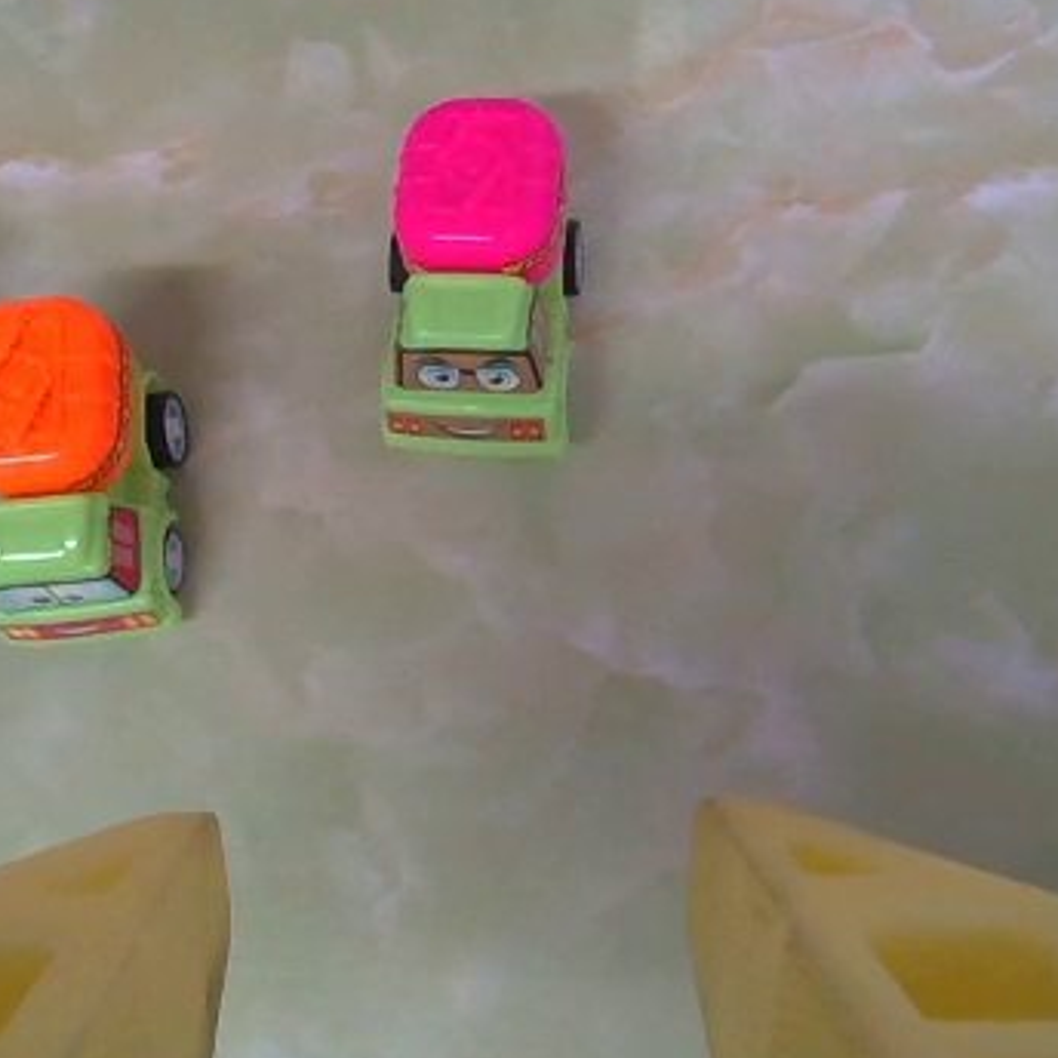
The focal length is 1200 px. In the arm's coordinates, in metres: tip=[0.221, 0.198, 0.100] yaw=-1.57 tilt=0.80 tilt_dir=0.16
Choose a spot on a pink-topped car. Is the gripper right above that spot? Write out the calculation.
Pink-topped car: at (484, 256)
Where the gripper would land: (558, 847)
Gap right in the image ≈ -0.004 m
Gap up in the image ≈ 0.082 m
Image right, in the arm's axes = (cos(yaw), sin(yaw)) = (cos(-1.57), sin(-1.57)) = (0.001, -1.000)
Image up, in the arm's axes = (-sin(yaw), cos(yaw)) = (1.000, 0.001)
Move = gap right * image right + gap up * image up = -0.004 * (0.001, -1.000) + 0.082 * (1.000, 0.001) = (0.082, 0.004) m
New position = tip + move = (0.221, 0.198) + (0.082, 0.004) = (0.303, 0.202) m
Distance to move = sqrt(0.082^2 + 0.004^2) = 0.082 m
Lined up (within 0.02 m)? 0.082 >= 0.02, so no
